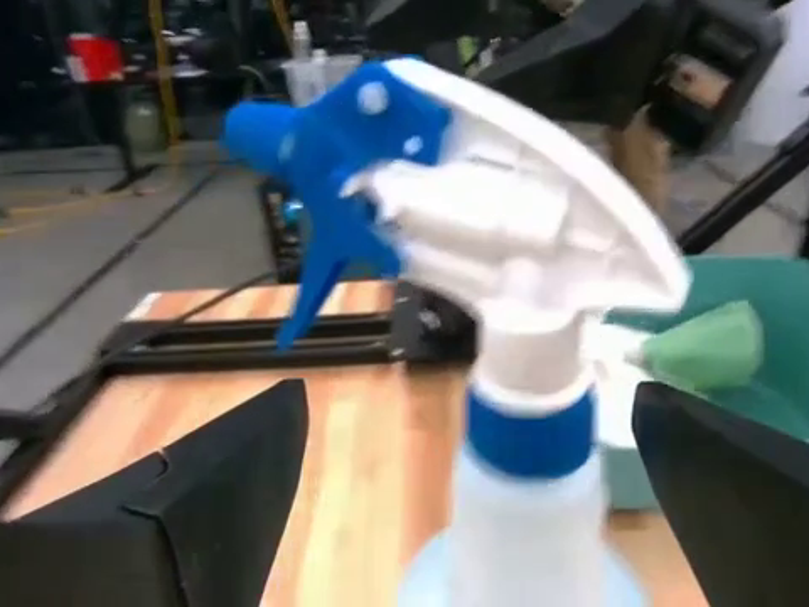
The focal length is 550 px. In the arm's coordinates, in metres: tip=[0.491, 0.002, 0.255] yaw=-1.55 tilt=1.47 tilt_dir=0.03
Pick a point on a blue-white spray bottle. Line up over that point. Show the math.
Blue-white spray bottle: at (535, 339)
Going straight down, the gripper lands at: (485, 535)
Error right in the image ≈ 0.012 m
Error up in the image ≈ 0.008 m
Image right, in the arm's axes = (cos(yaw), sin(yaw)) = (cos(-1.55), sin(-1.55)) = (0.021, -1.000)
Image up, in the arm's axes = (-sin(yaw), cos(yaw)) = (1.000, 0.021)
Move = error right × image right + error up × image up = 0.012 × (0.021, -1.000) + 0.008 × (1.000, 0.021) = (0.008, -0.012) m
New position = tip + move = (0.491, 0.002) + (0.008, -0.012) = (0.499, -0.010) m
Length of the move = √(0.008² + (-0.012)²) = 0.014 m
Lined up to begin with (within 0.02 m)? 0.014 < 0.02, so yes
